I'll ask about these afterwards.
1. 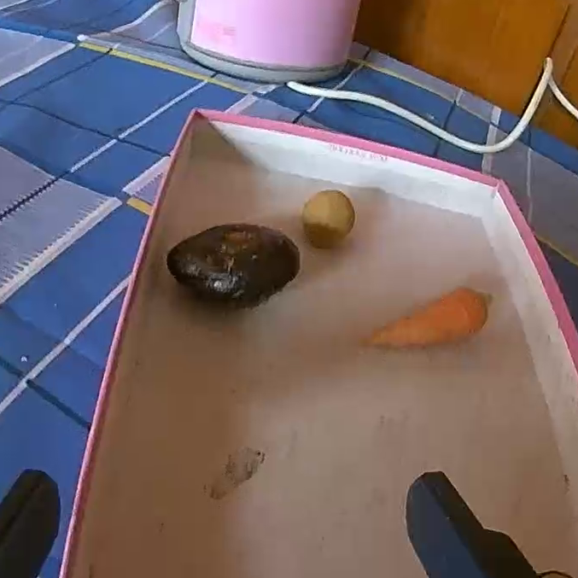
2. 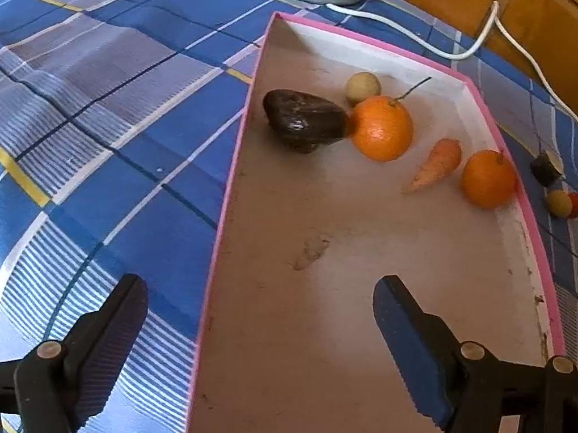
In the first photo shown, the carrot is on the right.
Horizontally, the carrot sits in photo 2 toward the right.
